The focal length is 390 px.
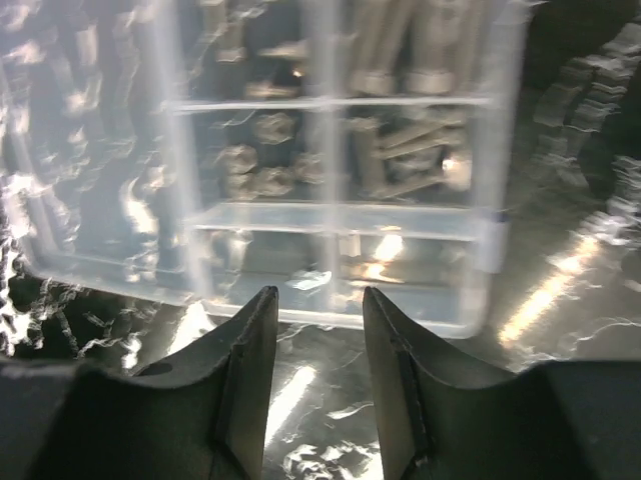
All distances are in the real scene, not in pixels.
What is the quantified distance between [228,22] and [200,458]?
18.4 centimetres

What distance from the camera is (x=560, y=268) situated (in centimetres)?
19.1

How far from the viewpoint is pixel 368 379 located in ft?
0.787

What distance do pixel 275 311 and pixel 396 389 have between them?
62 millimetres

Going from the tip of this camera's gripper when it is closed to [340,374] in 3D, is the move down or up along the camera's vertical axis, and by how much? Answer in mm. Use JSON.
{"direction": "down", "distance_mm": 61}

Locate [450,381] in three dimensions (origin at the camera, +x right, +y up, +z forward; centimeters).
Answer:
(2.0, -2.2, 6.1)

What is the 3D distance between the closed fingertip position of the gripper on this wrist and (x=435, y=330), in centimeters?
6.1

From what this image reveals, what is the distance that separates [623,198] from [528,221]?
0.040 metres

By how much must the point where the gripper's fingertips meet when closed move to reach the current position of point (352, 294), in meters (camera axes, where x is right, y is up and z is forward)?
(0.016, -0.007, 0.056)

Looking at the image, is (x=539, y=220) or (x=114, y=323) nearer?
(x=539, y=220)

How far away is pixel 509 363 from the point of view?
0.216 metres

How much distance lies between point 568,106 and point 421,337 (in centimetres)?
13.6

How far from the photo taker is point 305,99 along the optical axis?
18.4 cm

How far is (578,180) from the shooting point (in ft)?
0.575

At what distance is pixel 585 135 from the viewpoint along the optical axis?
6.63 inches

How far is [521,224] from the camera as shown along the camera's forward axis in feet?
0.616

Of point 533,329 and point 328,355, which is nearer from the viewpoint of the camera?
point 533,329

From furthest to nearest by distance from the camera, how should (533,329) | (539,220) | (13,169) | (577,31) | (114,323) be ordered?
(114,323), (13,169), (533,329), (539,220), (577,31)

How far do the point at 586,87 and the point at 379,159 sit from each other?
9.1cm

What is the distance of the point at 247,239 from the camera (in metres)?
0.220

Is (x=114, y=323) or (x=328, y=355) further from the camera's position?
(x=114, y=323)

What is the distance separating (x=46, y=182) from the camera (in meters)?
0.236

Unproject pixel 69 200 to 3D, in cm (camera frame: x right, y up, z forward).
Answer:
(-15.6, 2.7, 23.8)

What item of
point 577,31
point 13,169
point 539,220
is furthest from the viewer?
point 13,169

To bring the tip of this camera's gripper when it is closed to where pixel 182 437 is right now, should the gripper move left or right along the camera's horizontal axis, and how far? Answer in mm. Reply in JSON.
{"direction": "left", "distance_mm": 18}

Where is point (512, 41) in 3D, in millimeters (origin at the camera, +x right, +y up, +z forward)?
(78, 85, 162)
